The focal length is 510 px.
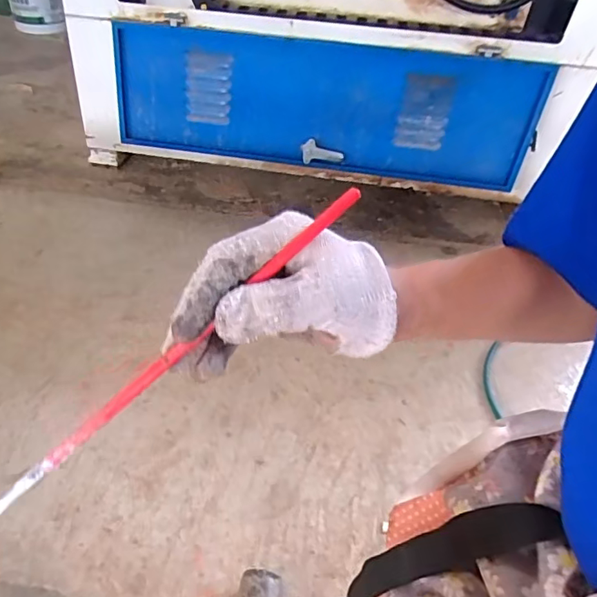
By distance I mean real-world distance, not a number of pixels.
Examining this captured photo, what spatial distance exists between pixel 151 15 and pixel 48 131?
0.601 m

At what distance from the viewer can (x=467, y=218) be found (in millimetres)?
1350

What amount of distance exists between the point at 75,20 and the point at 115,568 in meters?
1.125

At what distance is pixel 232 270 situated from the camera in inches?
9.66

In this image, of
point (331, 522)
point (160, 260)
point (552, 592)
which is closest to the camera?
point (552, 592)

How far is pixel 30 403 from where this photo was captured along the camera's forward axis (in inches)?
30.69

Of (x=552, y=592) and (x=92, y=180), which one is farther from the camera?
(x=92, y=180)

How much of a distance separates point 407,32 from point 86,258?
87.5cm

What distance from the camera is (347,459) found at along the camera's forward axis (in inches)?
32.26

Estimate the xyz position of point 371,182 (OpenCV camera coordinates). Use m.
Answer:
(0.187, -0.307, 1.339)

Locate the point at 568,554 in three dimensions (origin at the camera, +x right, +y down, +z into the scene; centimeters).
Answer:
(13.9, 13.2, 28.9)

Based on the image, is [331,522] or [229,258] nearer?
[229,258]

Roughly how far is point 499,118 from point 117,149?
0.966 m

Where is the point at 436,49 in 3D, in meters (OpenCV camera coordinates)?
(0.304, -0.558, 1.133)

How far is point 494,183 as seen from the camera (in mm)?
1279

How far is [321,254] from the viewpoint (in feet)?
0.839

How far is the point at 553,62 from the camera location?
1.129 metres

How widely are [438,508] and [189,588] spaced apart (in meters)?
0.392

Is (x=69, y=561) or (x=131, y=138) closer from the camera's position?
(x=69, y=561)

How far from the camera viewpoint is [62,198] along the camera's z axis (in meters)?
1.197

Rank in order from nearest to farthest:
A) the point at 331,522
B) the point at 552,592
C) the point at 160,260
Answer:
the point at 552,592 → the point at 331,522 → the point at 160,260

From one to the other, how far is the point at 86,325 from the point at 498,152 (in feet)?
3.319

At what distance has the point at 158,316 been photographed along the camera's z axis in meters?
0.956
